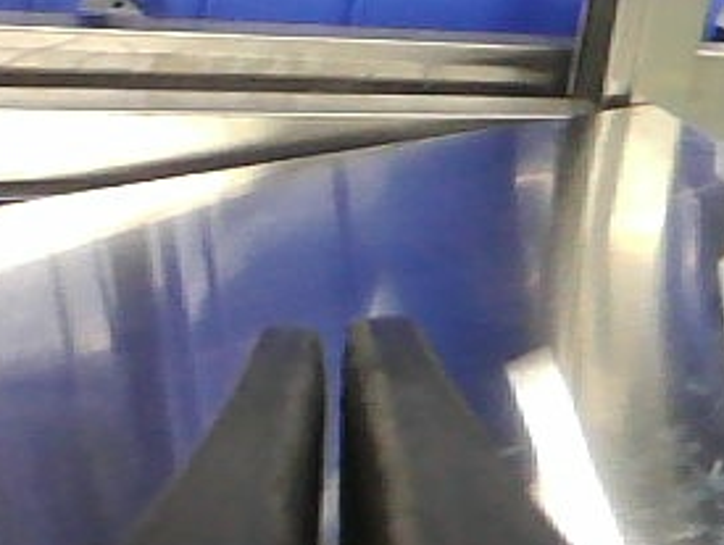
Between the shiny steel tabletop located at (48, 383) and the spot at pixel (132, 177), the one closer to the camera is the shiny steel tabletop located at (48, 383).
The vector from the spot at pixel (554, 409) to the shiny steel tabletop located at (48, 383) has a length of 200 millimetres.
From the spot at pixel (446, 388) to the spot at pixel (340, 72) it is 681 millimetres.
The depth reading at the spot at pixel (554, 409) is 534 millimetres.
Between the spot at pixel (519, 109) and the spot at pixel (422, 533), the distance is 740 millimetres.
